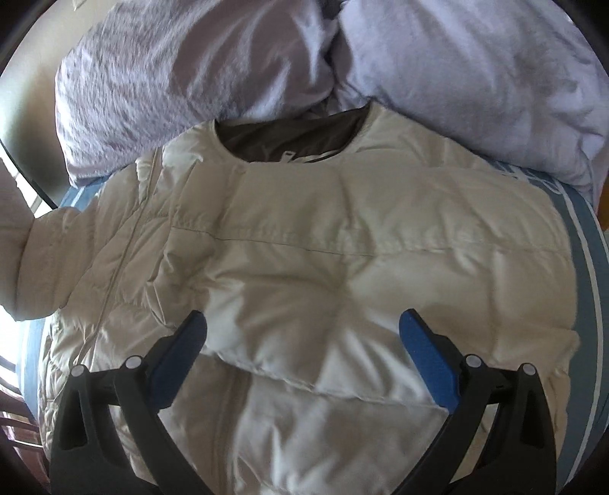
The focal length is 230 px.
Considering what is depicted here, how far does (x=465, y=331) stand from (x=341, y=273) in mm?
82

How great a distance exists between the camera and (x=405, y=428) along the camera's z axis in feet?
0.288

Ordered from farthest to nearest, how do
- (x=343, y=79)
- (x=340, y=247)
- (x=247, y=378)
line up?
(x=343, y=79) → (x=340, y=247) → (x=247, y=378)

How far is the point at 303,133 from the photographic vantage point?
0.778 ft

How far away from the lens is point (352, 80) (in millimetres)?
232

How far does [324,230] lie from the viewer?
0.155 m

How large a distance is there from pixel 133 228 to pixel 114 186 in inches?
4.64

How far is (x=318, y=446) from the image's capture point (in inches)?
3.43

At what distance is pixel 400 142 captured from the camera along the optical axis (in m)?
0.205

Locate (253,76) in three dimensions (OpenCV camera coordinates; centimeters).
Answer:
(-6.2, -21.4, 23.0)

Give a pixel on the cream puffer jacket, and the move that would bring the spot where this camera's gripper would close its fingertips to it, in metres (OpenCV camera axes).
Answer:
(323, 267), offset (0.012, -0.024, 0.014)

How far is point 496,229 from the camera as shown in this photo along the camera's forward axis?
12.1 centimetres

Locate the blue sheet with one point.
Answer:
[585, 304]

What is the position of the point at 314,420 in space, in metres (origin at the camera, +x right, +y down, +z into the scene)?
(0.006, 0.090, 0.098)

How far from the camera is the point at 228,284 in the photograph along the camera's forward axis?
138mm

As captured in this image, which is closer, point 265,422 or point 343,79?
point 265,422

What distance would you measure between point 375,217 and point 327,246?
0.039m

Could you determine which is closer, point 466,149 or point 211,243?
point 211,243

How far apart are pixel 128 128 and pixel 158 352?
1.133ft
